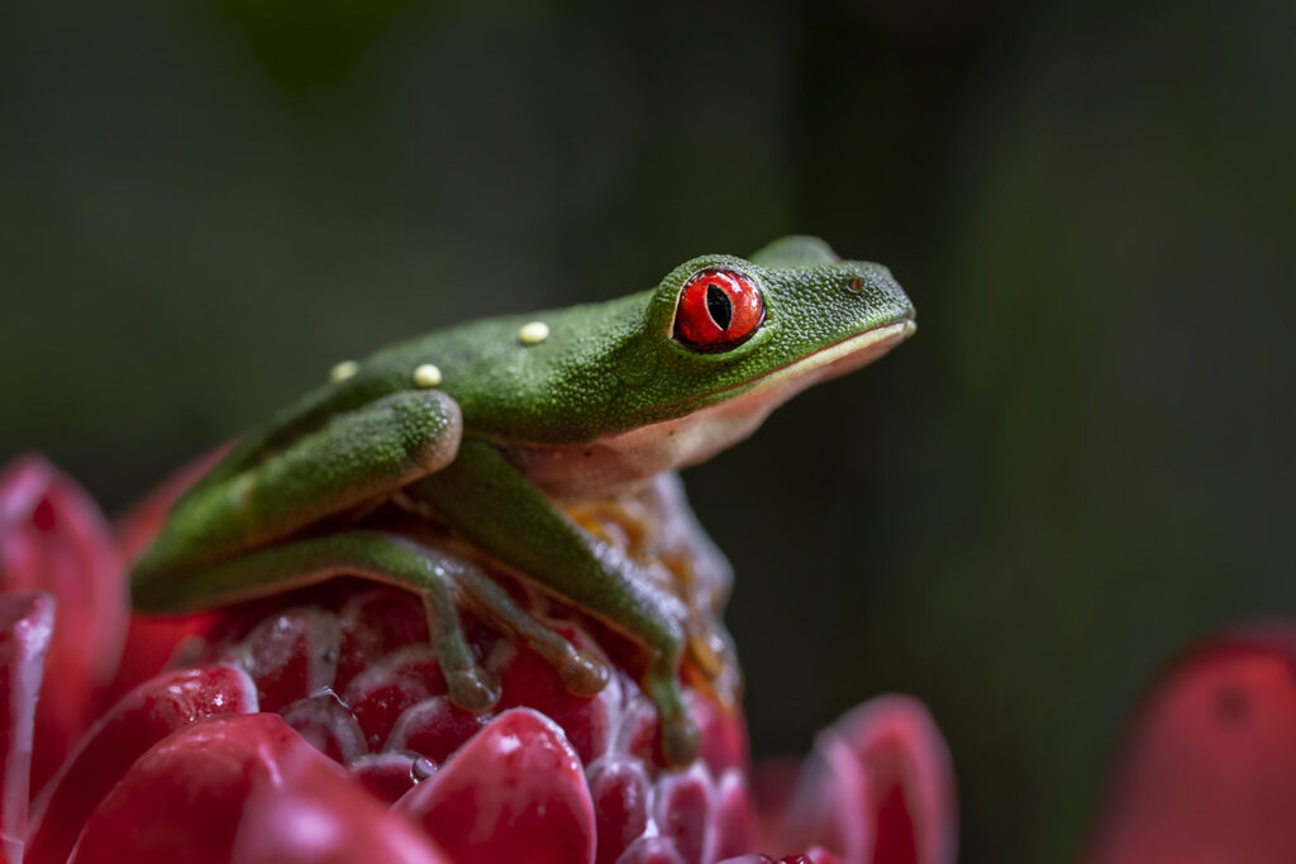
### Guess how far the surface at (219, 736) is from the lens.
About 8.7cm

### How far does the red-eyed tree frog located at (527, 457) lie from the point of view of this shot?
About 10.6cm

### What is the direct line distance between the surface at (229, 687) and the red-eyed tree frog located at (527, 457)?
About 2.3cm

### Tell me the distance between the surface at (219, 736) and the surface at (392, 738).
About 1.4cm

### More than 20cm between the camera and the surface at (357, 674)? Write 1 for yes and 0 for no.
0

